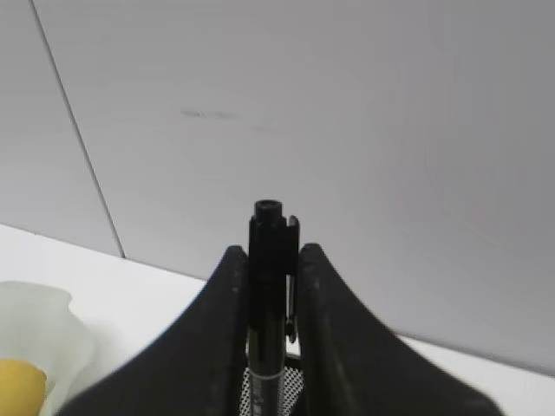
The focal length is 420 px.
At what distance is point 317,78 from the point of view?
0.246 m

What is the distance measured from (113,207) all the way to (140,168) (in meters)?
0.064

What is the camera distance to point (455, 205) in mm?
255

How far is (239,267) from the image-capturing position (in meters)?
0.103

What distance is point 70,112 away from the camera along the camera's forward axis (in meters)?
0.340

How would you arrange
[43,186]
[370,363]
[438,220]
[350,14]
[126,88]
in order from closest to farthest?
[370,363], [350,14], [438,220], [126,88], [43,186]

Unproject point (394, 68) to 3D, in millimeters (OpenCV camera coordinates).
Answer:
(61, -65, 227)

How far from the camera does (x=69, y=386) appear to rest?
259 mm

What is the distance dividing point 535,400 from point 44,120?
0.408 m

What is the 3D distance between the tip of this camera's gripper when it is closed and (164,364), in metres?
0.057

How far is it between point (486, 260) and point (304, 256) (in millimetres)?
201

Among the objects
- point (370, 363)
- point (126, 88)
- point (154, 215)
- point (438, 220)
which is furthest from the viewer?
point (154, 215)

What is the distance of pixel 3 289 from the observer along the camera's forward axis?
297mm

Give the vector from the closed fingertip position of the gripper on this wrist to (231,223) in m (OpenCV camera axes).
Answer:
(-0.036, -0.001, 0.216)

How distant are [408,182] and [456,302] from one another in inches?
3.89

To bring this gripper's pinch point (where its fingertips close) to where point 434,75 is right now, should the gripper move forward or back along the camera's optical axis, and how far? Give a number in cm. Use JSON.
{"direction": "forward", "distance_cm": 10.0}

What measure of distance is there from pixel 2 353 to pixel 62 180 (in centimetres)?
15.9

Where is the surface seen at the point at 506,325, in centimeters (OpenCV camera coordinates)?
(15.3, 9.0, 28.8)

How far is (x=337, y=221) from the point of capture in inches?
11.59

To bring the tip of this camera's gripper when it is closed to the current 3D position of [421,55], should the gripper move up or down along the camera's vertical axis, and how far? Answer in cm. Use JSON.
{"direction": "up", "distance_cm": 9.5}

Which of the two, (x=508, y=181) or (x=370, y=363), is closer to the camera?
(x=370, y=363)

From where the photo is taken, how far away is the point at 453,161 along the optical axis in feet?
0.792

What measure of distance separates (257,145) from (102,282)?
21.1 cm

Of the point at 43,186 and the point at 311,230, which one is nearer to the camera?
the point at 311,230

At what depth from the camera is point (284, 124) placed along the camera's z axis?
27.0cm

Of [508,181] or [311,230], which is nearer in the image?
[508,181]

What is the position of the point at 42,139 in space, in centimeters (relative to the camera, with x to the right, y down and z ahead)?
(-20.5, -4.5, 37.2)
